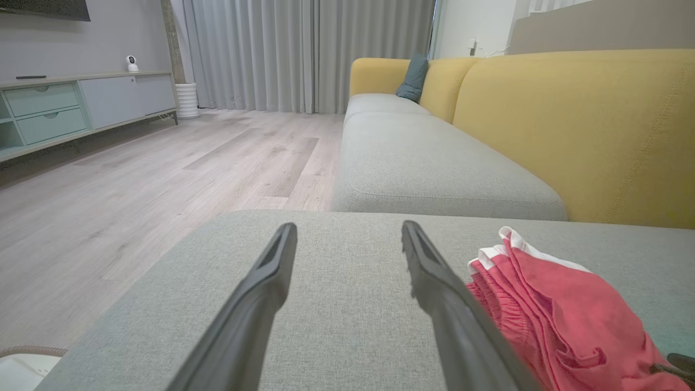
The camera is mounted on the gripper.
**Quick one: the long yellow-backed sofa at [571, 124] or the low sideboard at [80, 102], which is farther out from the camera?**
The low sideboard sits farther back.

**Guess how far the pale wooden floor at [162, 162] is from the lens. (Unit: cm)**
Approximately 170.8 centimeters.

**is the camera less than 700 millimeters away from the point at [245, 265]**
yes

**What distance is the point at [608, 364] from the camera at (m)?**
Estimated at 0.160 meters.

